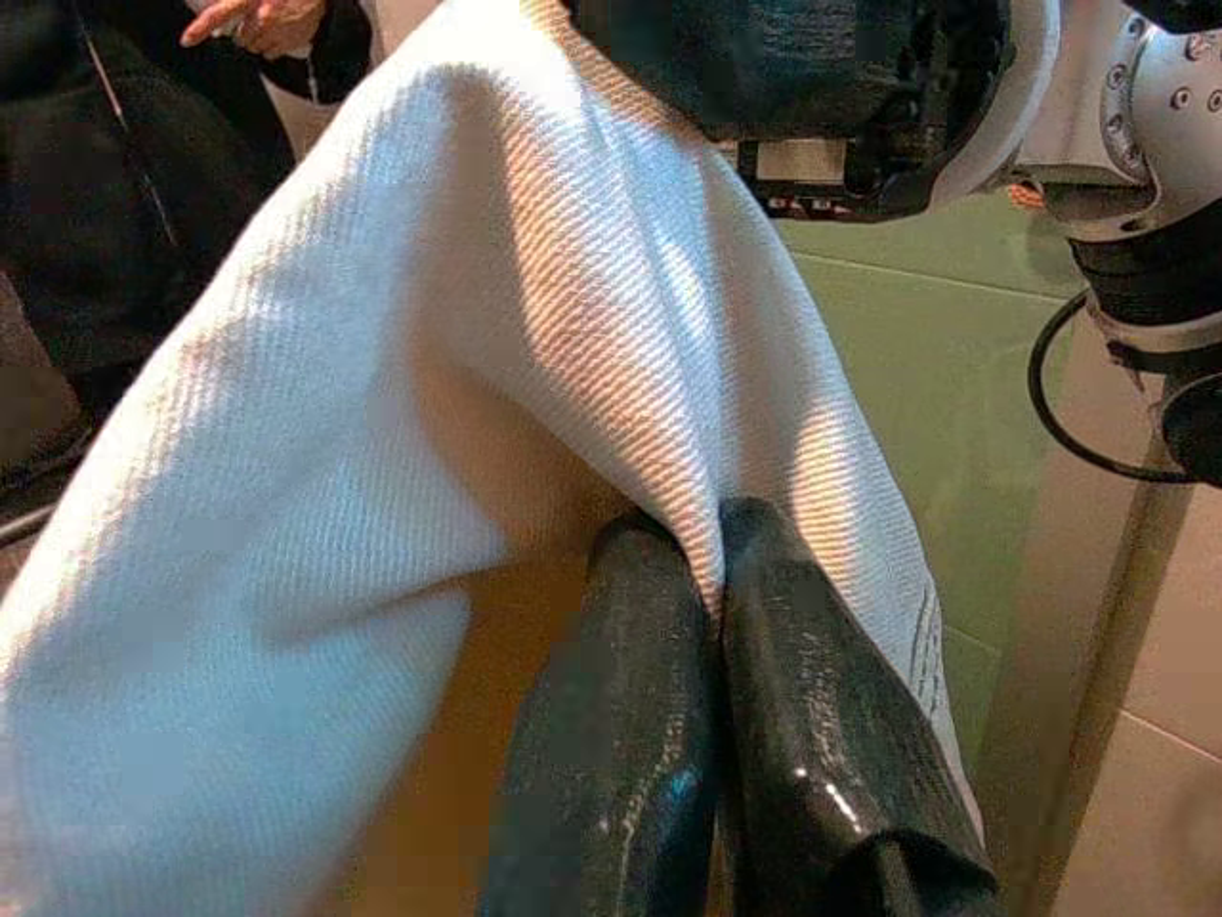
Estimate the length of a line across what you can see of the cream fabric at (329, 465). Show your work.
Actual span ≈ 8.6 cm
Endpoints: (50, 525), (834, 359)
Span in pixels = sqrt((834 - 50)^2 + (525 - 359)^2) = 801 px
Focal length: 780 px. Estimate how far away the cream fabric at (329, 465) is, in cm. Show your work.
Distance from the camera = focal length * actual span / span in pixels = 780 * 8.6 / 801 = 8.4 cm
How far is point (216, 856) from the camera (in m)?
0.07
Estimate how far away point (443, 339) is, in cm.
8.2
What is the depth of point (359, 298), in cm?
7.5
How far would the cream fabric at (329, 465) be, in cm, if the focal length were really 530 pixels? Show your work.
Distance from the camera = focal length * actual span / span in pixels = 530 * 8.6 / 801 = 5.7 cm
